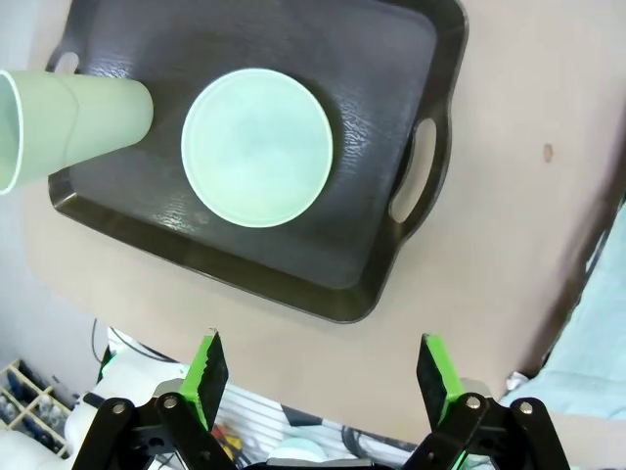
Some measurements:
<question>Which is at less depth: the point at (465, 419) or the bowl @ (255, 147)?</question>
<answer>point at (465, 419)</answer>
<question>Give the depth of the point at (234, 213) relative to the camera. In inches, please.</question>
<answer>10.4</answer>
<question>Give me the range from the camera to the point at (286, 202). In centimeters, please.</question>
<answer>25.8</answer>
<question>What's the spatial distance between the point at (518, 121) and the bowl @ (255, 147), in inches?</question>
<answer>8.5</answer>
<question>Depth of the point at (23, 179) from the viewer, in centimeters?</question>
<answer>17.6</answer>
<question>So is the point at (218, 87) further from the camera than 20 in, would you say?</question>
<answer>nope</answer>
